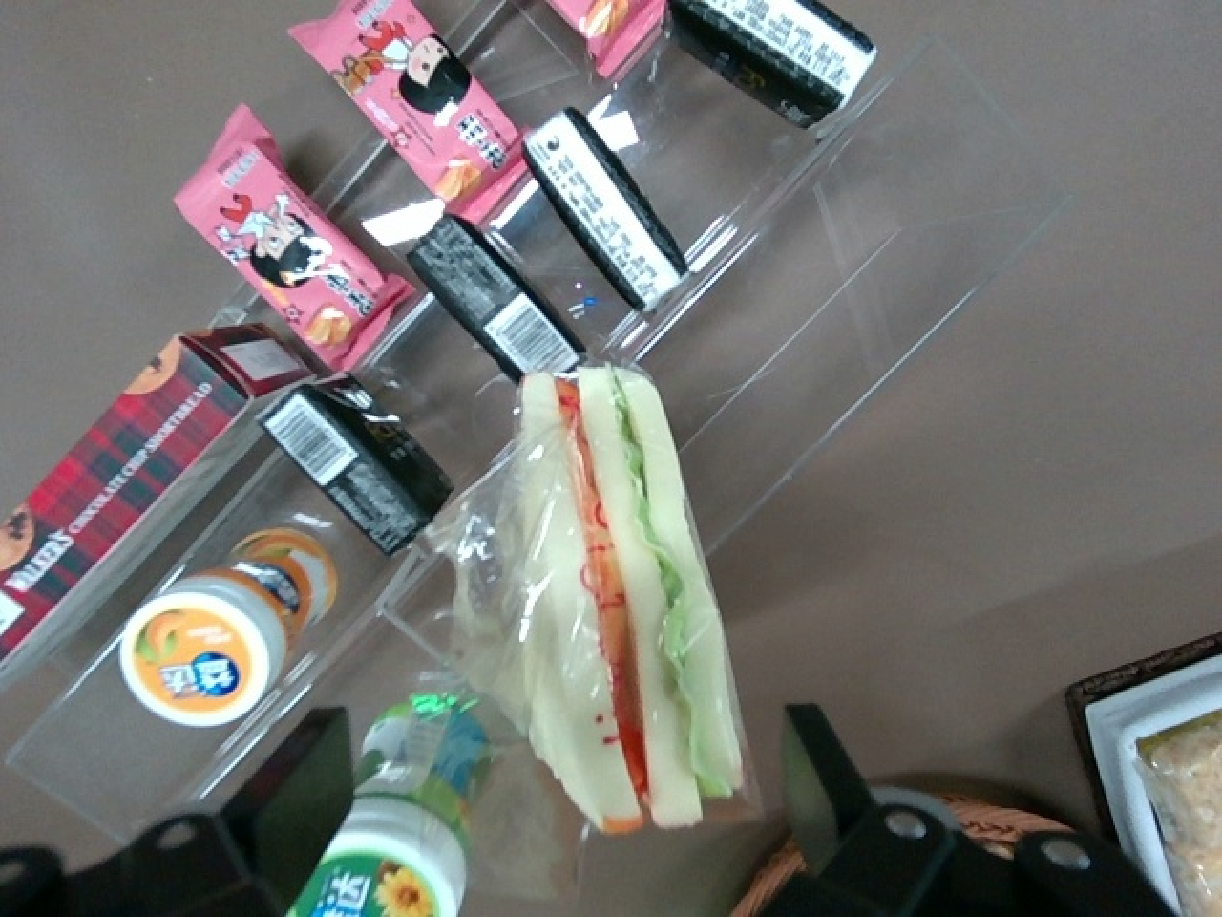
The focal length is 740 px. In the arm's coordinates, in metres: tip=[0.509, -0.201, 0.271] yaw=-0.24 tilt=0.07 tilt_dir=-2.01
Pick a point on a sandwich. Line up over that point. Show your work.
Sandwich: pixel (625, 660)
Spot straight below the gripper: (588, 607)
Offset right in the image ≈ 0.010 m
Offset up in the image ≈ -0.015 m
Image right, in the arm's axes = (cos(yaw), sin(yaw)) = (cos(-0.24), sin(-0.24)) = (0.971, -0.238)
Image up, in the arm's axes = (-sin(yaw), cos(yaw)) = (0.238, 0.971)
Move = offset right · image right + offset up · image up = 0.010 · (0.971, -0.238) + (-0.015) · (0.238, 0.971) = (0.006, -0.017) m
Target = tip + move = (0.509, -0.201) + (0.006, -0.017) = (0.515, -0.218) m
Distance to move = √(0.006² + (-0.017)²) = 0.018 m
Lined up already (within 0.02 m)? 0.018 < 0.02, so yes
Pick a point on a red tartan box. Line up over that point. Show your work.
Red tartan box: pixel (205, 383)
Spot straight below the gripper: (588, 607)
Offset right in the image ≈ -0.166 m
Offset up in the image ≈ 0.057 m
Image right, in the arm's axes = (cos(yaw), sin(yaw)) = (cos(-0.24), sin(-0.24)) = (0.971, -0.238)
Image up, in the arm's axes = (-sin(yaw), cos(yaw)) = (0.238, 0.971)
Move = offset right · image right + offset up · image up = -0.166 · (0.971, -0.238) + 0.057 · (0.238, 0.971) = (-0.148, 0.095) m
Target = tip + move = (0.509, -0.201) + (-0.148, 0.095) = (0.361, -0.106) m
Distance to move = √((-0.148)² + 0.095²) = 0.176 m
Lined up already (within 0.02 m)? 0.176 ≥ 0.02, so no
